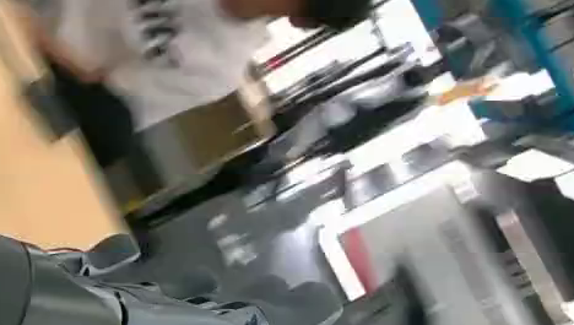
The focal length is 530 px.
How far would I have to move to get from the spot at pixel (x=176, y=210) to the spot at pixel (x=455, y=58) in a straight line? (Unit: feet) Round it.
4 ft
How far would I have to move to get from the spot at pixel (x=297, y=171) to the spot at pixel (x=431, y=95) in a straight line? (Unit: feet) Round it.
2 ft
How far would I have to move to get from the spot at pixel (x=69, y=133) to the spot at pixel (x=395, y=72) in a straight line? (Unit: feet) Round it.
5 ft
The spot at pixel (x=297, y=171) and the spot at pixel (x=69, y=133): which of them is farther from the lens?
the spot at pixel (x=297, y=171)
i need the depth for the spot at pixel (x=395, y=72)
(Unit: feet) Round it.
6 ft
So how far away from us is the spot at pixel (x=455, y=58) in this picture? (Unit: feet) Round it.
7 ft
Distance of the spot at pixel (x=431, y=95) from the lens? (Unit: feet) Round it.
7 ft
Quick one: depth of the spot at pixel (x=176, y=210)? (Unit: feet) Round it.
7 ft
